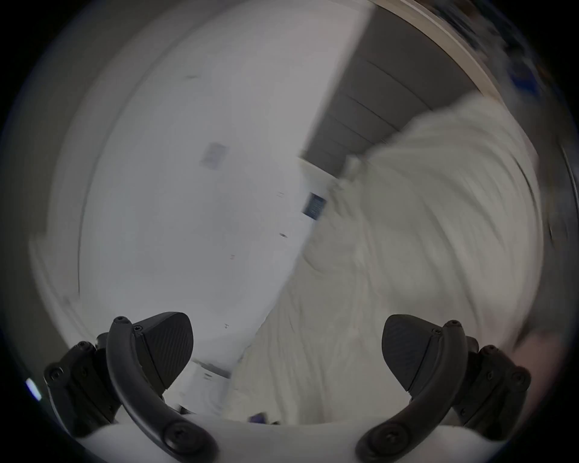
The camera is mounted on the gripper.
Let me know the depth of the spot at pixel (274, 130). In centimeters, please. It's about 126.4 centimeters away.
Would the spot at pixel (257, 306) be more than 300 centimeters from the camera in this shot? no
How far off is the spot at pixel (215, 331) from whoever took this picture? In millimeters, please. 1329 millimeters, roughly.
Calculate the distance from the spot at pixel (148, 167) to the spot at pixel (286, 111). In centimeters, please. Best guess: 138.3 centimeters.
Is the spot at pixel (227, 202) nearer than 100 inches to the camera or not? yes
